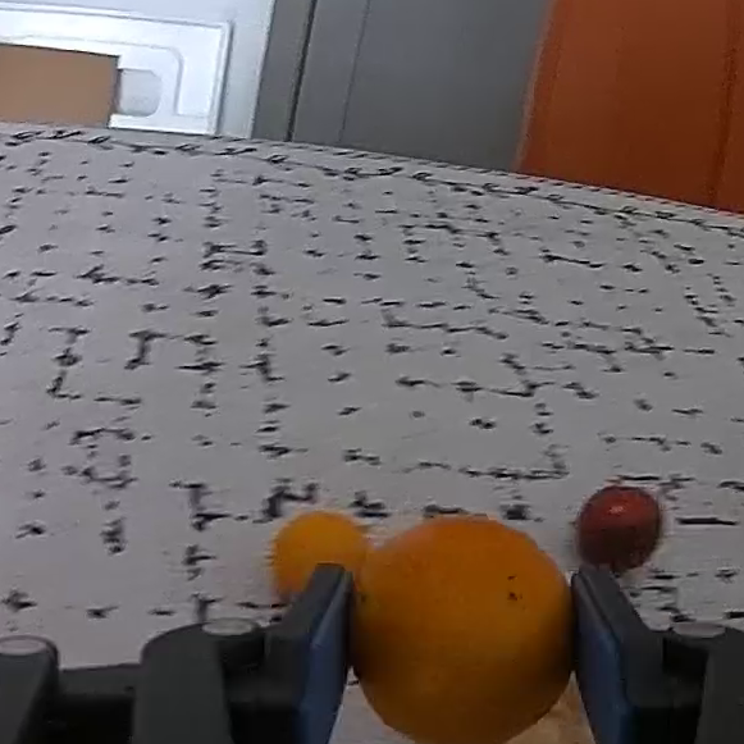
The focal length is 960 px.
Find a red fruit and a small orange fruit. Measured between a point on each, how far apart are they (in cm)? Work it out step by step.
Red fruit: at (621, 520), depth ≈ 25.7 cm
Small orange fruit: at (316, 537), depth ≈ 22.4 cm
Offset in the image plane ≈ 7.8 cm
Depth offset = 25.7 - 22.4 = 3.3 cm
Straight-line distance = √(offset in the image plane² + depth offset²) = √(7.8² + 3.3²) = 8.5 cm
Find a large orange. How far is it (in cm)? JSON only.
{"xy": [459, 635], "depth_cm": 12.3}
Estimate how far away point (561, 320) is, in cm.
39.4
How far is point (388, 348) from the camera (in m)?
0.336
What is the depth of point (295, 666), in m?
0.101
